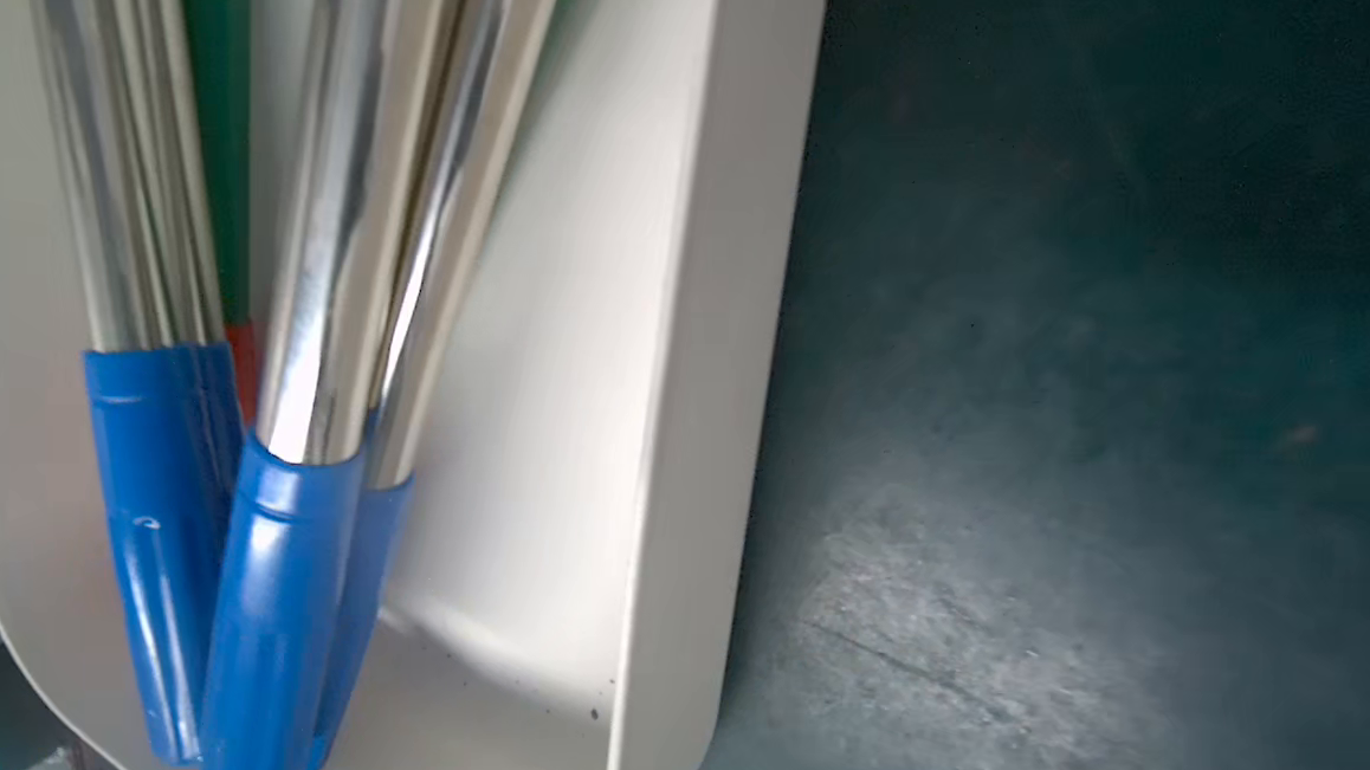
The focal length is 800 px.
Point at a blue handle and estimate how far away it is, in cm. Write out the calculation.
Pixel: (297, 500)
Edges: (213, 632), (326, 653)
Span in pixels = √((326 - 213)² + (653 - 632)²) = 115 px
Actual span ≈ 2.8 cm
Distance = focal length × actual span / span in pixels = 800 × 2.8 / 115 = 19.5 cm
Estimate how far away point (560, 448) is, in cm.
23.1
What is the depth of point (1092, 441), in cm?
16.5
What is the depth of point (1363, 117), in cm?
13.4
